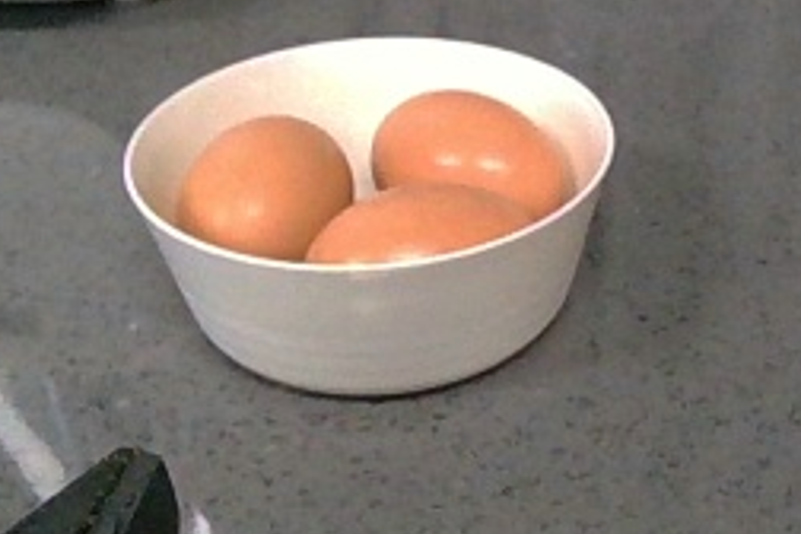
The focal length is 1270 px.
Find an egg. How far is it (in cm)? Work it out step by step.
Position in the image: (446, 135)
Edges: (379, 129), (569, 168)
Apparent span = √((569 − 379)² + (168 − 129)²) = 194 px
Real span ≈ 5.3 cm
Distance from the camera = focal length × real span ÷ apparent span = 1270 × 5.3 ÷ 194 = 34.7 cm
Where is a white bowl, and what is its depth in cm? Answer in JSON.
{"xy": [354, 332], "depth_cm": 27.6}
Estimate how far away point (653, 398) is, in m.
0.300
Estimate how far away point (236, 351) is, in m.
0.297
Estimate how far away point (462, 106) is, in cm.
33.6
